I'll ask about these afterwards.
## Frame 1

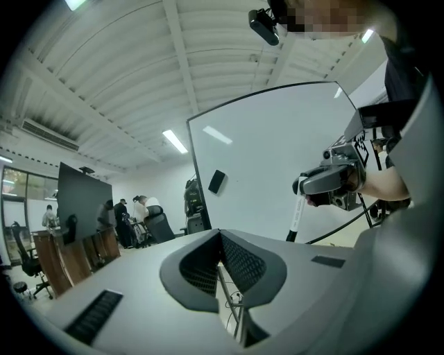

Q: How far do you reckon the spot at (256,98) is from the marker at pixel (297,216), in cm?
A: 66.0 cm
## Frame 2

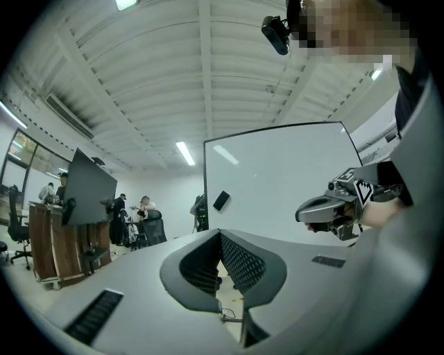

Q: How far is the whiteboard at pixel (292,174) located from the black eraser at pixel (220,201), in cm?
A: 44.9 cm
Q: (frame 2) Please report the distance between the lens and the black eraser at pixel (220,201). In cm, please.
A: 58.3 cm
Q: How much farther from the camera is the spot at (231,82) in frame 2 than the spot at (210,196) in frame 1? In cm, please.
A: 75.0 cm
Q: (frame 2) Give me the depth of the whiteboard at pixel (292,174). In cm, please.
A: 54.6 cm
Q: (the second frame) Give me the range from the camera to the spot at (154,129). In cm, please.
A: 207.8 cm
